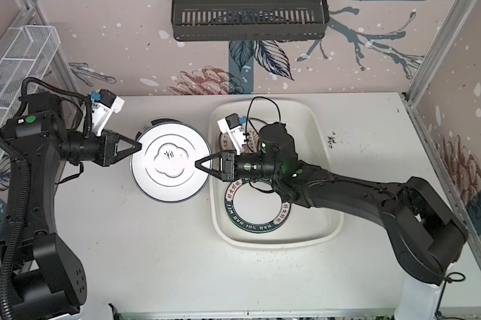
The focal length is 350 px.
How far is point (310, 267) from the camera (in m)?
0.87
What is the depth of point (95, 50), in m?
1.12
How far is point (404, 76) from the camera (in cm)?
121.9
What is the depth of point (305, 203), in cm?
67.5
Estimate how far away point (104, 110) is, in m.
0.70
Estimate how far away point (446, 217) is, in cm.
51.6
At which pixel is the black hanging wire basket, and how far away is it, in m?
(197, 17), 0.955 m
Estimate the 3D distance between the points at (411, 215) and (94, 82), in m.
1.07
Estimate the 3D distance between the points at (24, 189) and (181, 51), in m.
0.74
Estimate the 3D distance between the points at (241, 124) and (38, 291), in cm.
48.0
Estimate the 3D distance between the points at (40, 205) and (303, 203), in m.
0.45
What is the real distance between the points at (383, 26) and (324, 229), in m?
0.64
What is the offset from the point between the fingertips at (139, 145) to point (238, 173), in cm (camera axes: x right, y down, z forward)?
21.6, 5.9, -1.3
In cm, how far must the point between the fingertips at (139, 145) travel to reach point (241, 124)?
22.9
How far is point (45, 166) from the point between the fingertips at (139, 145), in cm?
26.1
